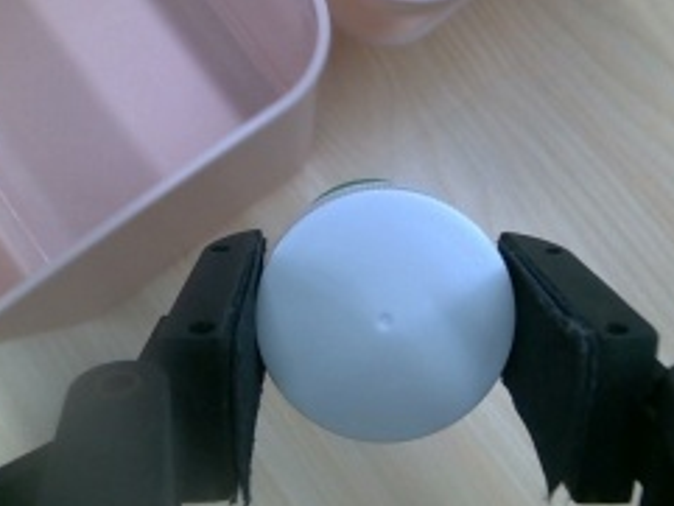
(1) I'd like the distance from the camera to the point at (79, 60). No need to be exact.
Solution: 28 centimetres
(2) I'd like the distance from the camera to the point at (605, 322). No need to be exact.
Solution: 7 centimetres
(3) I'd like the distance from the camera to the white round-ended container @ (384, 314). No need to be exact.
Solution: 9 centimetres
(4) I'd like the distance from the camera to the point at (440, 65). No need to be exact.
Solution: 29 centimetres
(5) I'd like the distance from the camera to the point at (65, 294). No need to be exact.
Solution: 19 centimetres
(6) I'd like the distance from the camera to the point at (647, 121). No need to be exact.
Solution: 29 centimetres
